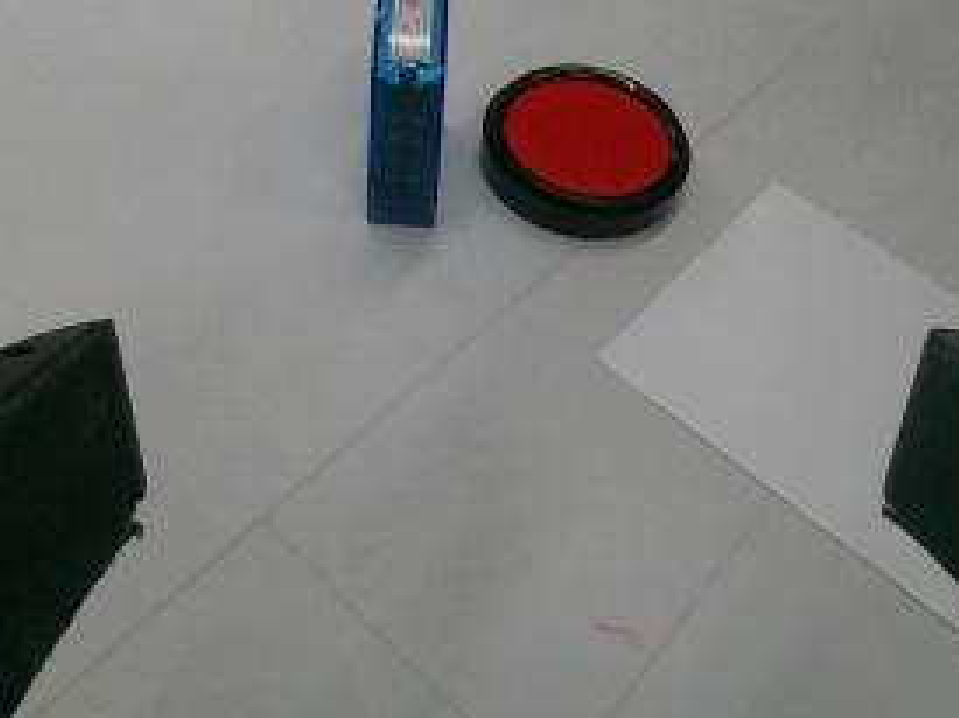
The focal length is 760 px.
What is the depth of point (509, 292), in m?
0.23
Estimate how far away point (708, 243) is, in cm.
24.6
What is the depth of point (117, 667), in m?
0.17
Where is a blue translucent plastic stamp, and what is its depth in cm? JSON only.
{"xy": [407, 96], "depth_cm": 19.8}
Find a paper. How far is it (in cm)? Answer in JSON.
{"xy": [768, 348], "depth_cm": 22.9}
